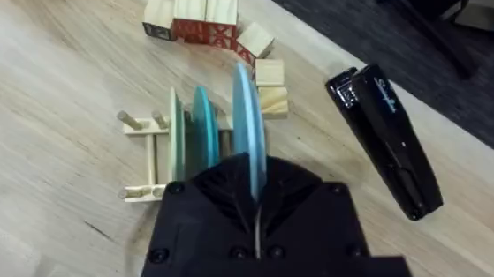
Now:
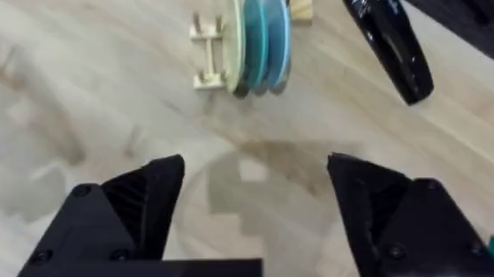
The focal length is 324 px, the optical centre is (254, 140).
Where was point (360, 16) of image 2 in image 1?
[347, 106]
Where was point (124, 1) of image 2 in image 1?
[38, 84]
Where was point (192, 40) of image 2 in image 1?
[126, 135]
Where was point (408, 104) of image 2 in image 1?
[411, 218]
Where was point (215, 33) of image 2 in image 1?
[157, 129]
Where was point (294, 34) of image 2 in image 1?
[264, 128]
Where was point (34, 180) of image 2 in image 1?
out of view
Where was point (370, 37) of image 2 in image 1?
[360, 133]
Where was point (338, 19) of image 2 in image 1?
[320, 109]
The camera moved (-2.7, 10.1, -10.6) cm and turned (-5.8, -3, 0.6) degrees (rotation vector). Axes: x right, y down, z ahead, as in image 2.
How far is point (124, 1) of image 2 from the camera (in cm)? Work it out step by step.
In image 1: (38, 84)
Lens distortion: small
With the camera's turn undone = (38, 84) rotated by (5.8, 3, -0.6) degrees = (57, 54)
Disparity in x = 57 − 124 = -67 px
Pixels from centre = 57 − 254 = -197 px
Depth = (focal length × move right − pixels from centre × move ahead) / disparity = (324 × (-2.7) − (-197) × (-10.6)) / (-67) = (-874.8 − 2088.2) / (-67) = -2963 / (-67) = 44.2 cm
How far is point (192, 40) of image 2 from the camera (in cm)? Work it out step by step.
In image 1: (126, 135)
Lens distortion: small
With the camera's turn undone = (126, 135) rotated by (5.8, 3, -0.6) degrees = (144, 104)
Disparity in y = 104 − 40 = 64 px
Pixels from centre = 104 − 140 = -36 px
Depth = (focal length × move down − pixels from centre × move ahead) / disparity = (324 × 10.1 − (-36) × (-10.6)) / 64 = (3272.4 − 381.6) / 64 = 2890.8 / 64 = 45.2 cm
